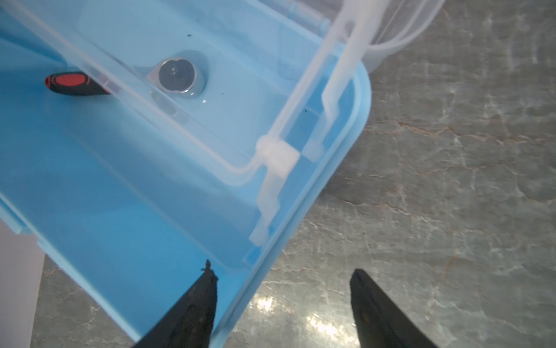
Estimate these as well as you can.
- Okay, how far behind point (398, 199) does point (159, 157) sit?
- 1.0 inches
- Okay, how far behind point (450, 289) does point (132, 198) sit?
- 1.0 inches
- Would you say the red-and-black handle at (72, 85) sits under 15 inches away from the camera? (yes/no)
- yes
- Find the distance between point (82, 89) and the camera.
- 6.4 inches
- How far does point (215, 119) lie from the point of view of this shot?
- 5.7 inches
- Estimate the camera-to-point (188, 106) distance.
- 5.7 inches
